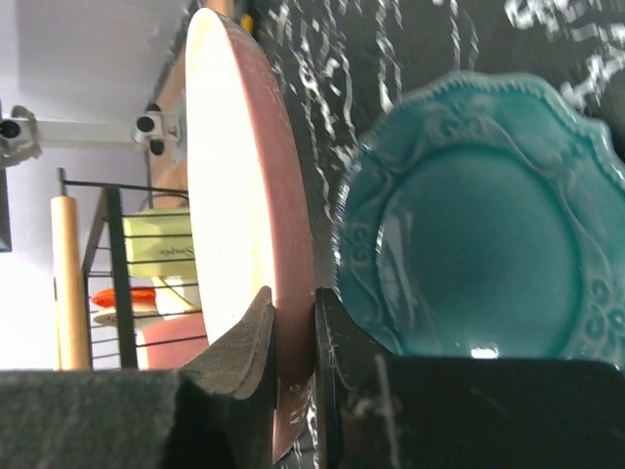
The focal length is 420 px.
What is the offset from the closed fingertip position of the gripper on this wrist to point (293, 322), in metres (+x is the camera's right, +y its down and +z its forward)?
(-0.001, 0.004, -0.030)

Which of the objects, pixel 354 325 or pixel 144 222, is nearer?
pixel 354 325

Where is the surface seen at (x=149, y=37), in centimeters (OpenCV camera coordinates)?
(-28.3, -34.2, 73.0)

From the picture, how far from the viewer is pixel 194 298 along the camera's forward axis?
450 millimetres

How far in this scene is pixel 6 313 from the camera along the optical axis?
816mm

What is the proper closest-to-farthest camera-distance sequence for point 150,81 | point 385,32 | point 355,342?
1. point 355,342
2. point 385,32
3. point 150,81

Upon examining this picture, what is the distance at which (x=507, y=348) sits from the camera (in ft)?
0.724

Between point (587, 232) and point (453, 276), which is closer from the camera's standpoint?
point (587, 232)

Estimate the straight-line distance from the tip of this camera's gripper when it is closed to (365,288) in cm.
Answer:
16.1

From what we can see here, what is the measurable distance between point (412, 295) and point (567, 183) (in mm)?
120

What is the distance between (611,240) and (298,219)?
0.129 meters

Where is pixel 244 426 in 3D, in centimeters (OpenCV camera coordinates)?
(-0.9, 2.5, 5.4)

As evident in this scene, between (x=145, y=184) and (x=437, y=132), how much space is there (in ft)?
2.964

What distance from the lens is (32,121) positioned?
1.903ft

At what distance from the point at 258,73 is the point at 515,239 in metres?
0.154

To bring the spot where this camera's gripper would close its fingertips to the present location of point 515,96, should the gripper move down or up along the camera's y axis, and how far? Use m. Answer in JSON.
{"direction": "up", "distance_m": 0.083}

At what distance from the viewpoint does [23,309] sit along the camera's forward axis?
832 millimetres

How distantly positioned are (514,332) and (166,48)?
762mm

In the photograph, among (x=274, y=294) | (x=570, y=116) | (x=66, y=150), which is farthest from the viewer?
(x=66, y=150)

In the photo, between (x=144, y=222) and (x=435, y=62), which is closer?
(x=435, y=62)

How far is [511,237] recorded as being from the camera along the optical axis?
217 millimetres

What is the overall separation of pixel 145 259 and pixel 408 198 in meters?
0.277

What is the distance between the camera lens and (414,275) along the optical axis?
0.898ft

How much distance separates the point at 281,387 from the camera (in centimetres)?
11.6

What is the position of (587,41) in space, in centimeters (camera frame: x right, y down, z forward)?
(12.2, -8.6, 19.0)

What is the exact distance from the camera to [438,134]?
9.45 inches

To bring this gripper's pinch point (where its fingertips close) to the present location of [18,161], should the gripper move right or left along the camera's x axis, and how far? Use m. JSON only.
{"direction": "left", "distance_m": 0.420}
